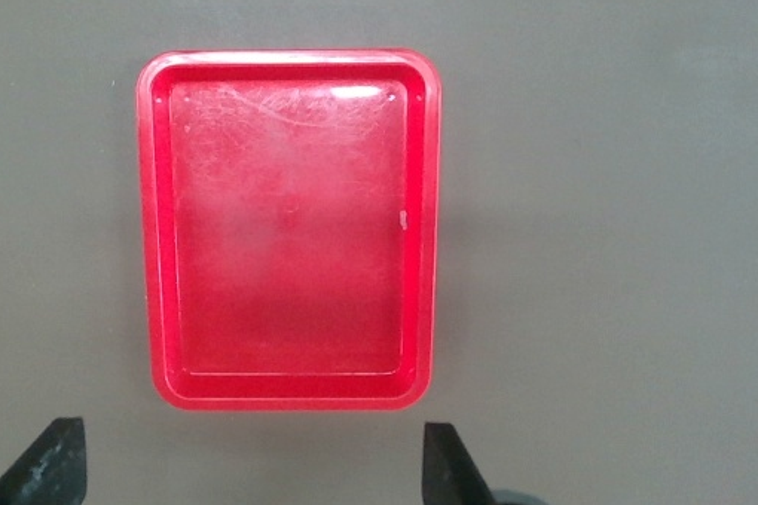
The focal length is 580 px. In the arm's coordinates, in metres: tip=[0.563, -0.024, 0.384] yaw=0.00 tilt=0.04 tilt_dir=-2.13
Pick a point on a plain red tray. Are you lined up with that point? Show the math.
Plain red tray: at (287, 225)
Spot straight below the gripper: (291, 226)
Error right in the image ≈ -0.004 m
Error up in the image ≈ 0.001 m
Image right, in the arm's axes = (cos(yaw), sin(yaw)) = (cos(0.00), sin(0.00)) = (1.000, 0.000)
Image up, in the arm's axes = (-sin(yaw), cos(yaw)) = (0.000, 1.000)
Move = error right × image right + error up × image up = -0.004 × (1.000, 0.000) + 0.001 × (0.000, 1.000) = (-0.004, 0.001) m
New position = tip + move = (0.563, -0.024) + (-0.004, 0.001) = (0.559, -0.023) m
Length of the move = √((-0.004)² + 0.001²) = 0.004 m
Lined up (within 0.02 m)? 0.004 < 0.02, so yes
